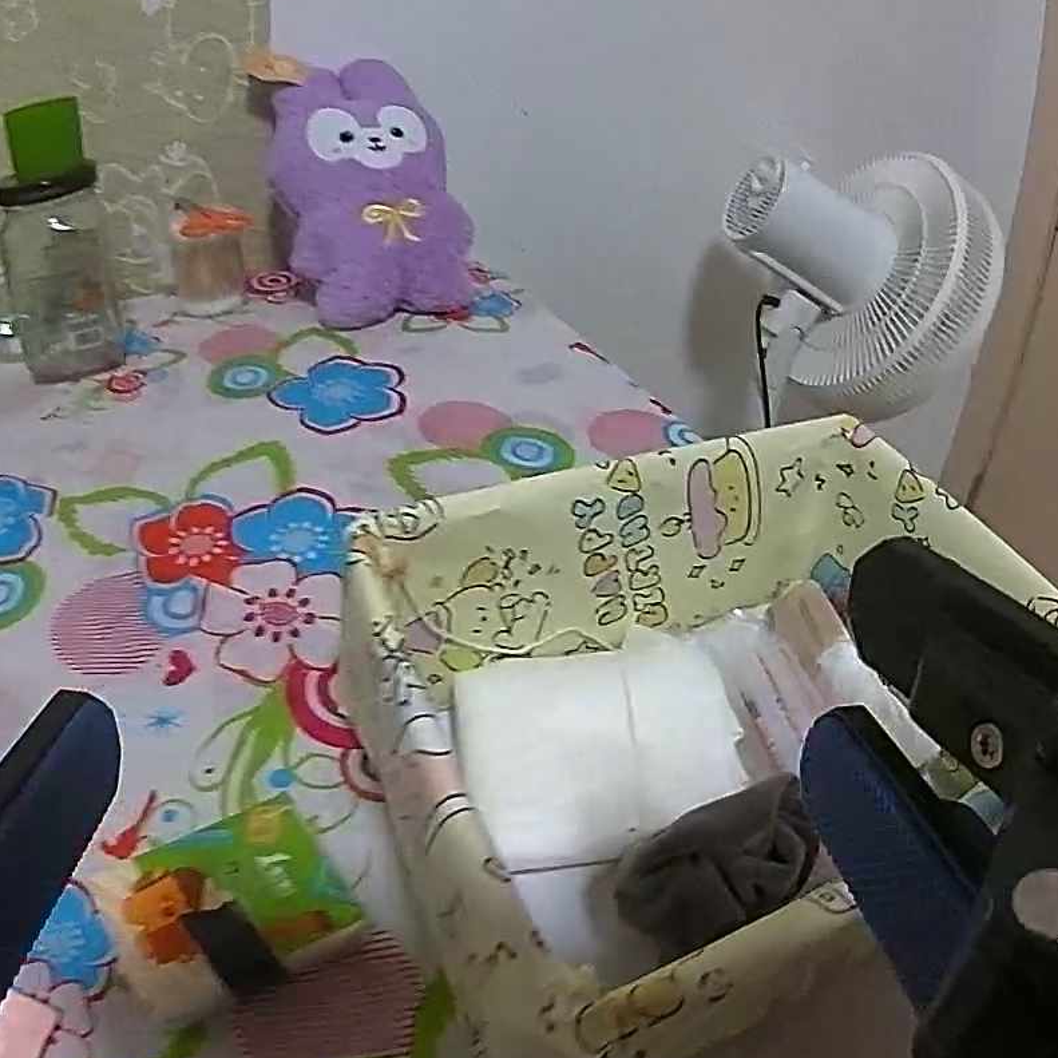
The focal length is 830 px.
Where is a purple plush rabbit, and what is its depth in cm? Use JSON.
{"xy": [383, 238], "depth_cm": 56.4}
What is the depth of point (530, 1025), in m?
0.13
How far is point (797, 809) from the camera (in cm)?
18.6
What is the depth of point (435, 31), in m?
0.64
